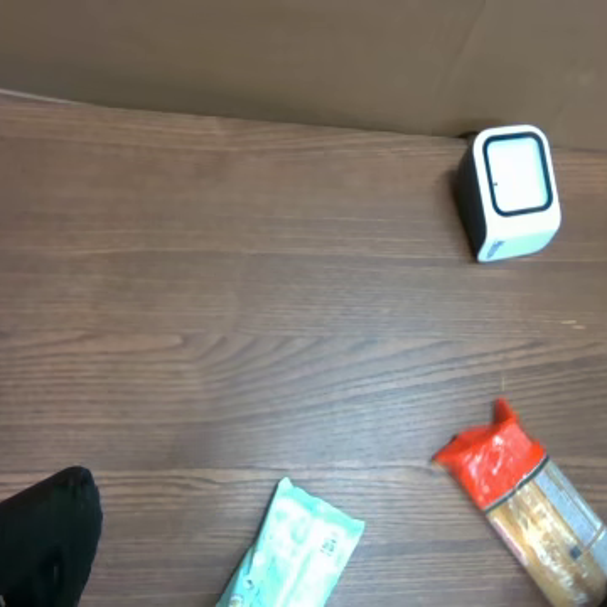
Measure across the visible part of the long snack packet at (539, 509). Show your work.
Actual size ≈ 8.2 cm
Endpoints: (504, 538), (570, 485)
Apparent size = √((570 − 504)² + (538 − 485)²) = 85 px
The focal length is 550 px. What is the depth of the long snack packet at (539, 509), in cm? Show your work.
Depth = focal length × actual size / apparent size = 550 × 8.2 / 85 = 53.1 cm
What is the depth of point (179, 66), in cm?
55.4
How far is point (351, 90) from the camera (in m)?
0.59
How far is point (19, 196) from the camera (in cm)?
53.4
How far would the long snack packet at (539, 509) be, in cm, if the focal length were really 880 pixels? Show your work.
Depth = focal length × actual size / apparent size = 880 × 8.2 / 85 = 84.9 cm
